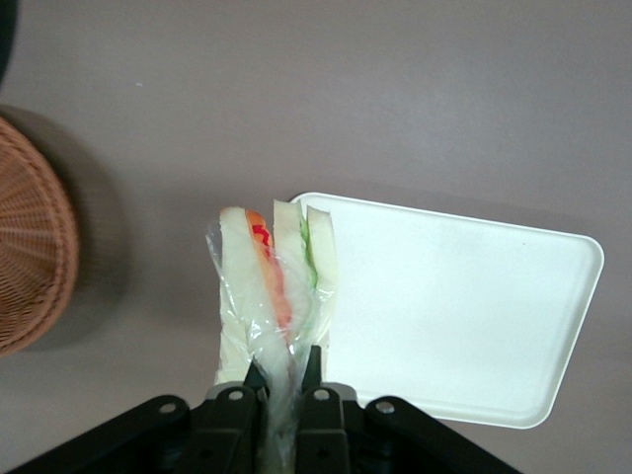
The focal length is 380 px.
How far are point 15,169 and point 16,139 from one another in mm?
61

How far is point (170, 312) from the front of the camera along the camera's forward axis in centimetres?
47.2

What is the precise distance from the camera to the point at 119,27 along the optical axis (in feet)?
1.29

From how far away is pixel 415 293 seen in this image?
0.46 metres

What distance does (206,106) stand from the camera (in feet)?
1.36

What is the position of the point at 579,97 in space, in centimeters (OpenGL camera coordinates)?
(28.1, 15.6, -41.0)

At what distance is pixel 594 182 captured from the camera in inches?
17.02

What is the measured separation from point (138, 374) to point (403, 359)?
341 millimetres

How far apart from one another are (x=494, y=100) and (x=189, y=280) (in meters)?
0.40

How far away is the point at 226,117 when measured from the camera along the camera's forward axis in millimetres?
416

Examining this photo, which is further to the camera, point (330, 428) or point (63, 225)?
point (63, 225)

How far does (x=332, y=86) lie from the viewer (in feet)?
1.34

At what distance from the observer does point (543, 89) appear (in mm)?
408

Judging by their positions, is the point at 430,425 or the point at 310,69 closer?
the point at 430,425

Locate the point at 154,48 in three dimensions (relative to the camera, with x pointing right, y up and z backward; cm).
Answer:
(-17.2, 20.3, -39.9)

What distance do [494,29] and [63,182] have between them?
498 mm

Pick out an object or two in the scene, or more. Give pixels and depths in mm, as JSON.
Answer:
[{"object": "wrapped sandwich", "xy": [276, 286], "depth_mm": 148}]

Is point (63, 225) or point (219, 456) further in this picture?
point (63, 225)
